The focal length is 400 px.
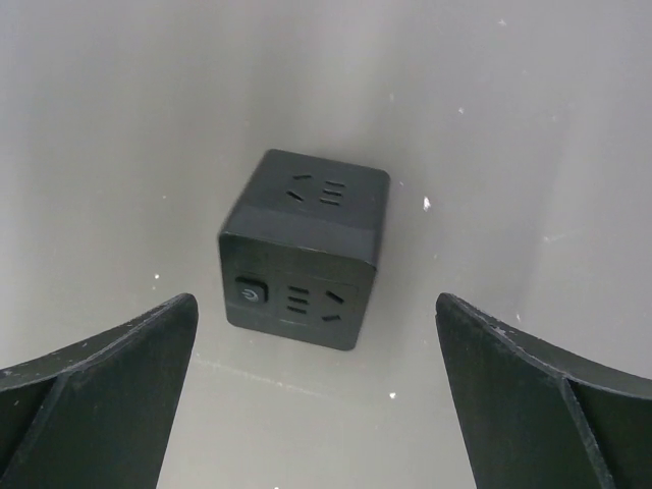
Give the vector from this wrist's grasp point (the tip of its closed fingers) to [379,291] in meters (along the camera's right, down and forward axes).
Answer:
(0.033, 0.004, 0.069)

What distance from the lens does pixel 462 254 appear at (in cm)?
21.4

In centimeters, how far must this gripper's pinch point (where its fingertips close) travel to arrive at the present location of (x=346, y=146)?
10.1

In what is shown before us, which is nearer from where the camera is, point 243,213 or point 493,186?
point 243,213

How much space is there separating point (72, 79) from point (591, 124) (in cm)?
28.5

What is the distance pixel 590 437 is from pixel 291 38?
21.7cm

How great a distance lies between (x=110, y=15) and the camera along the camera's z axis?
0.727ft

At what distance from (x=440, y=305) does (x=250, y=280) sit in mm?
72

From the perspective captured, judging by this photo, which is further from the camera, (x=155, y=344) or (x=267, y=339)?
(x=267, y=339)

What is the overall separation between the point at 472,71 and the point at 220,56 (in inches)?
5.35

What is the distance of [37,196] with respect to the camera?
9.06 inches

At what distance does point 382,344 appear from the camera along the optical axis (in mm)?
219

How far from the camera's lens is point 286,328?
17.1 centimetres

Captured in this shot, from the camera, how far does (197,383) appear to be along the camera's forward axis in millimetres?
228

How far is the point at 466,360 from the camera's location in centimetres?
11.9

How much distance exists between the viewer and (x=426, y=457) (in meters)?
0.220

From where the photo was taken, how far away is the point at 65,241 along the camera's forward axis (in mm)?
230

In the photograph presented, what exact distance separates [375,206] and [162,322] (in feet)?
0.290

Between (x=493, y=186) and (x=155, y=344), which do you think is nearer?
(x=155, y=344)

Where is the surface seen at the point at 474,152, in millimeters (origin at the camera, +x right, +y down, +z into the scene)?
(79, -51, 210)

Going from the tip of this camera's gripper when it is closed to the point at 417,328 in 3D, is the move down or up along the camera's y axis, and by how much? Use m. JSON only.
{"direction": "down", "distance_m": 0.024}

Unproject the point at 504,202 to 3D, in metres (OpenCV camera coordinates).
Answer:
(0.095, -0.024, 0.210)

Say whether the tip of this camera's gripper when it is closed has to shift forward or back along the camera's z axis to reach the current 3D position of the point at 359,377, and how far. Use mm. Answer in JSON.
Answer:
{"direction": "forward", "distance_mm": 72}

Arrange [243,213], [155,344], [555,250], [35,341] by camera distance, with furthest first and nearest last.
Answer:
[35,341]
[555,250]
[243,213]
[155,344]

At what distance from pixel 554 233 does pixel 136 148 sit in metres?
0.234

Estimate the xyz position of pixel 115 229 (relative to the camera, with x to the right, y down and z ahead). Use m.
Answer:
(-0.121, -0.010, 0.227)

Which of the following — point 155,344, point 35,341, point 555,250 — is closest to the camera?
point 155,344
